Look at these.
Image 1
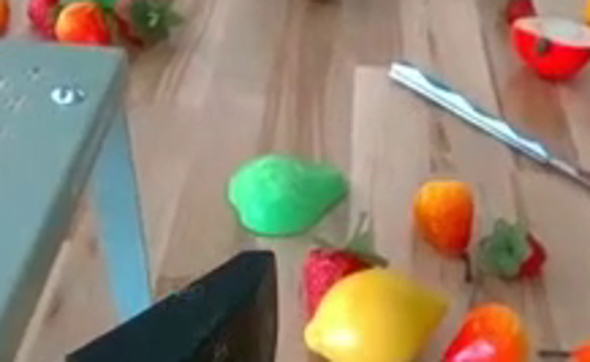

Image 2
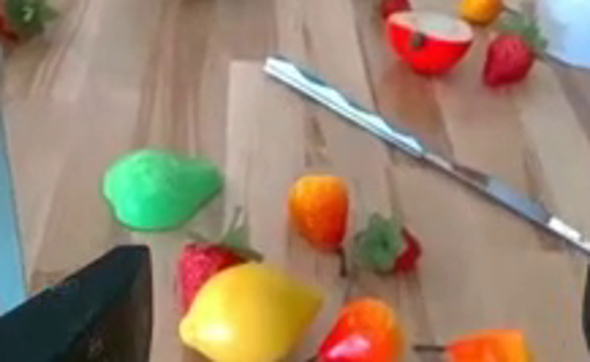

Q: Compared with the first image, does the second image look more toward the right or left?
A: Right.
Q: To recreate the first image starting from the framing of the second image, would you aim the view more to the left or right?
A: Left.
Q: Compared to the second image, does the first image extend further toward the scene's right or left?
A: Left.
